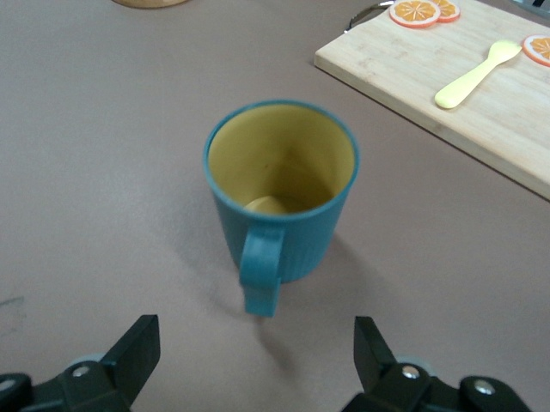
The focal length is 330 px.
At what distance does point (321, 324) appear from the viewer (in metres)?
0.220

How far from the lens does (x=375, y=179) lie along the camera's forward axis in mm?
286

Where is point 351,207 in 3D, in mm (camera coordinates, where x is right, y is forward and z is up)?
(60, 271, 2)

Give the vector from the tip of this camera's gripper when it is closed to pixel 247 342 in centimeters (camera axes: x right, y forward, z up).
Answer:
(-0.9, 4.9, -2.3)

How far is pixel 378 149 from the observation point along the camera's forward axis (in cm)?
30.5

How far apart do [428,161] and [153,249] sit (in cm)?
24.5

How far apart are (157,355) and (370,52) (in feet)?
1.159

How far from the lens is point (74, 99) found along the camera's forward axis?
334 millimetres

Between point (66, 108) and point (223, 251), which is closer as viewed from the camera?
point (223, 251)

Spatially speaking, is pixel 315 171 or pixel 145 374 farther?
pixel 315 171

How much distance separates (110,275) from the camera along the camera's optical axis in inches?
9.29

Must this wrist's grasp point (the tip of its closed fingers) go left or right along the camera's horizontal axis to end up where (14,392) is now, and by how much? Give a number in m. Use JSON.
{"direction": "left", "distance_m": 0.066}

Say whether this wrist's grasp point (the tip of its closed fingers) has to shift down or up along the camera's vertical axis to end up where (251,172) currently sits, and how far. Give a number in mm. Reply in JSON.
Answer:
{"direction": "up", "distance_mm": 88}

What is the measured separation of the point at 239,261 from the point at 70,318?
119 mm

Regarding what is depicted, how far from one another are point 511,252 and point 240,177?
0.212m

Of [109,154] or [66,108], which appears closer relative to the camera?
[109,154]

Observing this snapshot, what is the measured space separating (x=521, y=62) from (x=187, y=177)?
1.218 feet

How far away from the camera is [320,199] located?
0.244m

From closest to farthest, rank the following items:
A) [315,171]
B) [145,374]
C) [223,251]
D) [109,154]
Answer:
[145,374]
[315,171]
[223,251]
[109,154]

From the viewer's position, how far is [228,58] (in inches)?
14.76

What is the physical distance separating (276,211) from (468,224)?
6.05 inches

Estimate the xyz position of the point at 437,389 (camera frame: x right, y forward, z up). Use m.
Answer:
(0.049, 0.101, -0.055)

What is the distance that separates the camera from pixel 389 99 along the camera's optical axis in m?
0.329

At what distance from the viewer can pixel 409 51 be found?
1.193ft

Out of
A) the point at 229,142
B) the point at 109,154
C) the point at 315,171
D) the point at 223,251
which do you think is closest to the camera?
the point at 229,142

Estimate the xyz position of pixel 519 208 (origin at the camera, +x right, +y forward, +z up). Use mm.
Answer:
(200, 273, 1)

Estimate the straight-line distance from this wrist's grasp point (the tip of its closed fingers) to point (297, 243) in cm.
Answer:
5.0
